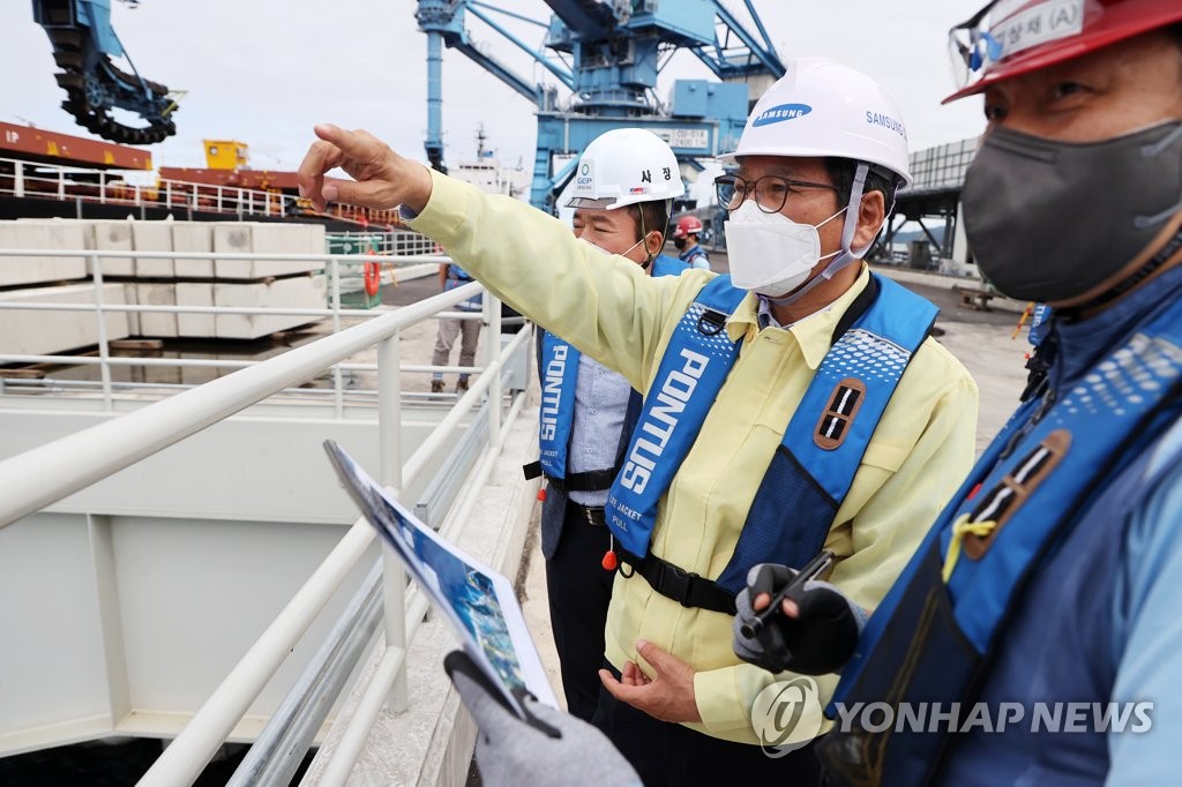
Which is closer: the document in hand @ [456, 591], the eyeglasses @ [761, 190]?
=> The document in hand
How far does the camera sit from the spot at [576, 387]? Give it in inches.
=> 74.1 in
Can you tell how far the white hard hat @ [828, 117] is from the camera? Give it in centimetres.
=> 123.7 cm
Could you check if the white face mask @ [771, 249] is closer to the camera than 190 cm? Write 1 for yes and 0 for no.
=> 1
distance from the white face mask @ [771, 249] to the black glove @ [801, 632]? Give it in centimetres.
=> 56.7 cm
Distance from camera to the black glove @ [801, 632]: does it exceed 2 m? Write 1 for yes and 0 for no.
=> 0
